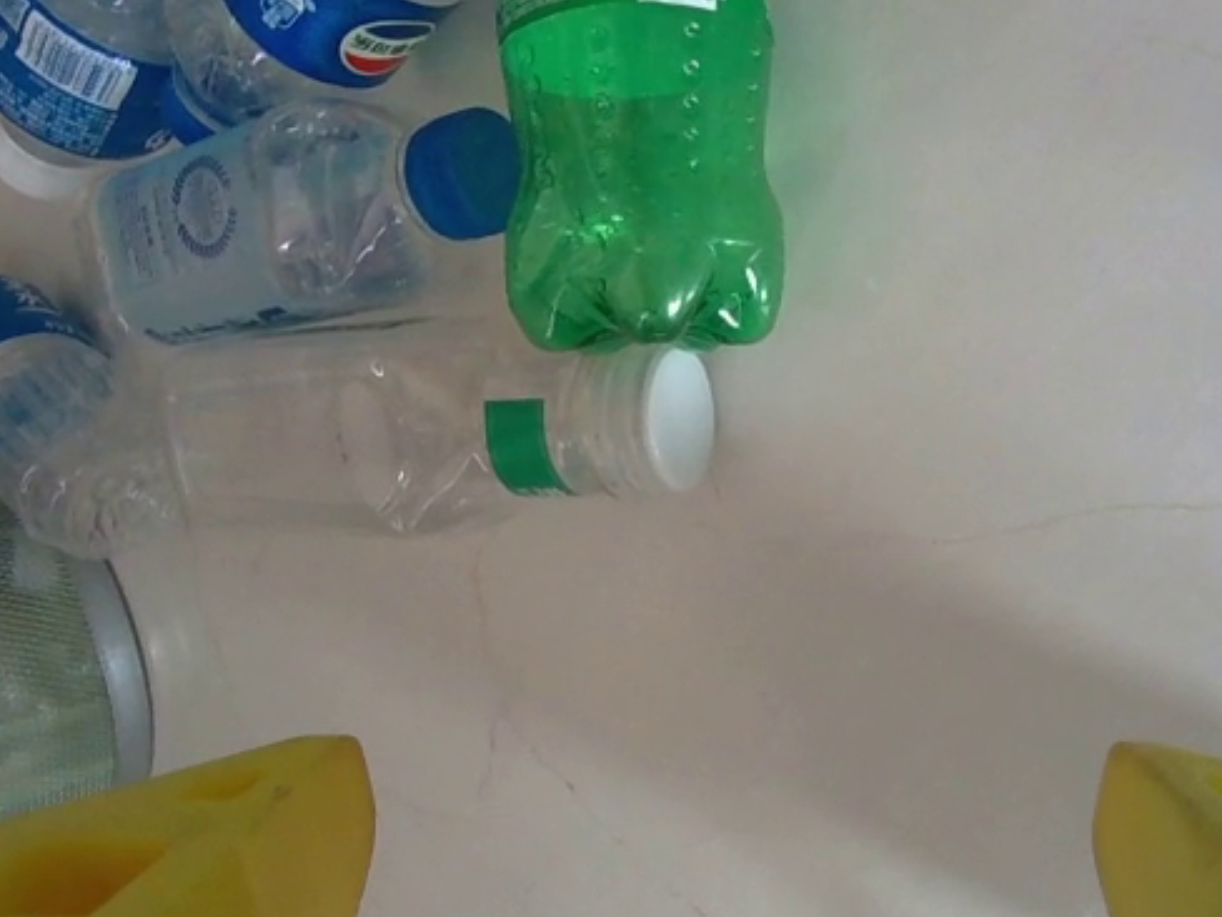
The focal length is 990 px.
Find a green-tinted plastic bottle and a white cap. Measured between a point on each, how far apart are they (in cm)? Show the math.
Green-tinted plastic bottle: at (634, 23), depth ≈ 19.5 cm
White cap: at (21, 171), depth ≈ 34.3 cm
Difference in the image plane ≈ 23.0 cm
Depth difference = 34.3 - 19.5 = 14.8 cm
Distance = √(difference in the image plane² + depth difference²) = √(23.0² + 14.8²) = 27.4 cm
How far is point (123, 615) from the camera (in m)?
0.44
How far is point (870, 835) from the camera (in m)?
0.27
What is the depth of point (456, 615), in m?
0.34
